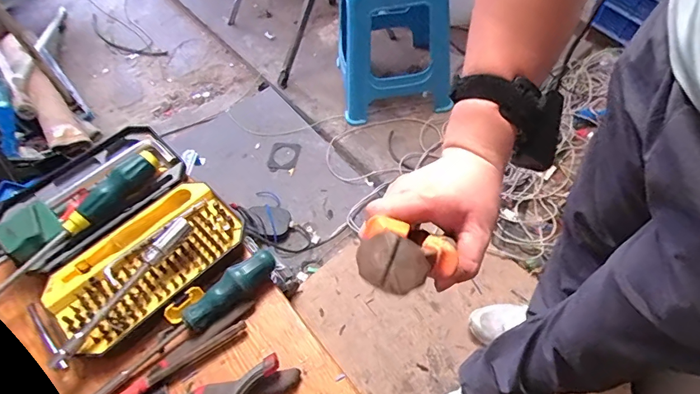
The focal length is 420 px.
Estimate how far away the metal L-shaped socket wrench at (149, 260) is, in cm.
37.7
